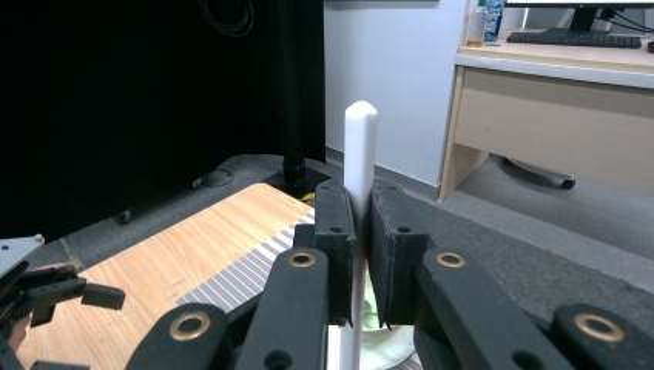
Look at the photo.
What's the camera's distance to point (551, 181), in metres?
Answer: I'd estimate 1.777 metres.
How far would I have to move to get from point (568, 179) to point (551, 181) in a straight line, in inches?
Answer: Looks like 3.5 inches.
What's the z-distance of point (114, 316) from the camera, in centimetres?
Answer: Point (114, 316) sits about 48.1 centimetres away.
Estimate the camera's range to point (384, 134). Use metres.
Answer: Depth: 1.777 metres.
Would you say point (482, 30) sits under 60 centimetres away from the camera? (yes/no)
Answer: No.
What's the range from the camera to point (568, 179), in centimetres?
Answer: Maybe 169.5 centimetres.
